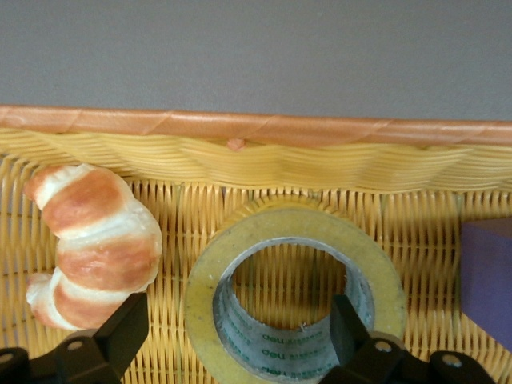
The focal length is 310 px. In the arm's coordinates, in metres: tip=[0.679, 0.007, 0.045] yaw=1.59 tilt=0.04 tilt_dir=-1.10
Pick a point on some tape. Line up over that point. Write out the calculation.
Tape: pixel (293, 220)
Spot straight below the gripper: (245, 281)
Gap right in the picture: about 0.028 m
Gap up in the picture: about 0.050 m
Picture right, in the arm's axes = (cos(yaw), sin(yaw)) = (cos(1.59), sin(1.59)) = (-0.019, 1.000)
Picture up, in the arm's axes = (-sin(yaw), cos(yaw)) = (-1.000, -0.019)
Move = gap right * picture right + gap up * picture up = 0.028 * (-0.019, 1.000) + 0.050 * (-1.000, -0.019) = (-0.051, 0.027) m
Goal = tip + move = (0.679, 0.007) + (-0.051, 0.027) = (0.628, 0.034) m
Length of the move = sqrt((-0.051)^2 + 0.027^2) = 0.058 m
Lined up already (within 0.02 m)? 0.058 >= 0.02, so no
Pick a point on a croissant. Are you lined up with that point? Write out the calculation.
Croissant: pixel (97, 241)
Spot straight below the gripper: (245, 281)
Gap right in the picture: about -0.070 m
Gap up in the picture: about 0.040 m
Picture right, in the arm's axes = (cos(yaw), sin(yaw)) = (cos(1.59), sin(1.59)) = (-0.019, 1.000)
Picture up, in the arm's axes = (-sin(yaw), cos(yaw)) = (-1.000, -0.019)
Move = gap right * picture right + gap up * picture up = -0.070 * (-0.019, 1.000) + 0.040 * (-1.000, -0.019) = (-0.039, -0.071) m
Goal = tip + move = (0.679, 0.007) + (-0.039, -0.071) = (0.640, -0.064) m
Length of the move = sqrt((-0.039)^2 + (-0.071)^2) = 0.081 m
Lined up (within 0.02 m)? 0.081 >= 0.02, so no
